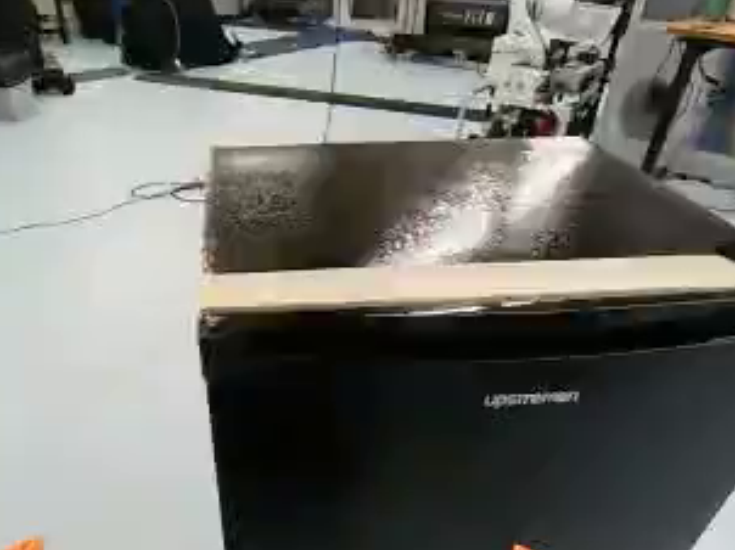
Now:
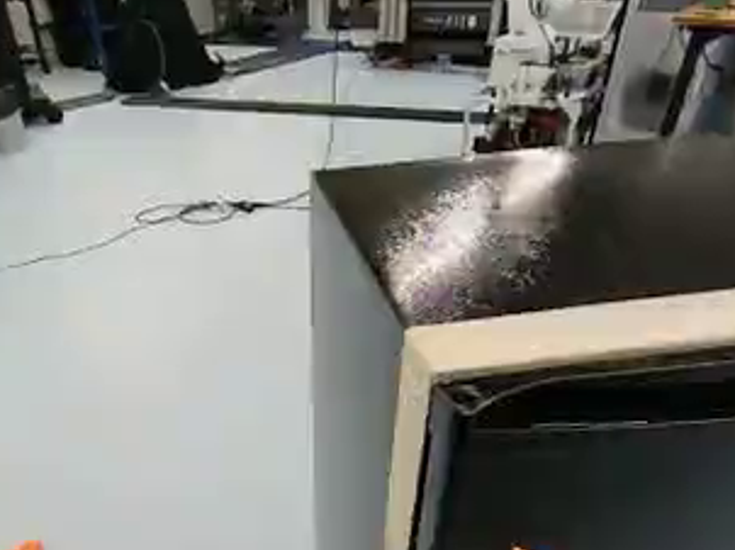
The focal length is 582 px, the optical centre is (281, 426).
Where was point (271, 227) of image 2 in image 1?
hidden
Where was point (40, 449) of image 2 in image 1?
[5, 403]
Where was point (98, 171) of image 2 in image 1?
[102, 144]
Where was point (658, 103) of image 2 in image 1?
[652, 113]
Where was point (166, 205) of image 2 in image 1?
[161, 182]
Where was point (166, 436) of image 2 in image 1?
[126, 400]
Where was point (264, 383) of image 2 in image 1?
hidden
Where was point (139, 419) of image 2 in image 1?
[103, 382]
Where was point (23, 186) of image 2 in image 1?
[26, 154]
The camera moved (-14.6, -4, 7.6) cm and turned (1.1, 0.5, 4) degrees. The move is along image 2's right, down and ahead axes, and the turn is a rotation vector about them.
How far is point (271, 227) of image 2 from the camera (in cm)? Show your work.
In image 1: hidden, so can't triangulate
Depth: about 272.5 cm
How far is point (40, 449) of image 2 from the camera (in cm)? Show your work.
In image 1: (5, 403)
Lens distortion: small
Without the rotation = (5, 403) rotated by (-1.1, -0.5, -4) degrees = (-2, 434)
Disparity in x = -2 - 40 = -42 px
Pixels from centre = -2 - 281 = -283 px
Depth = (focal length * move right - pixels from centre * move ahead) / disparity = (582 * (-14.6) - (-283) * 7.6) / (-42) = (-8497.2 - (-2150.8)) / (-42) = -6346.4 / (-42) = 151.1 cm
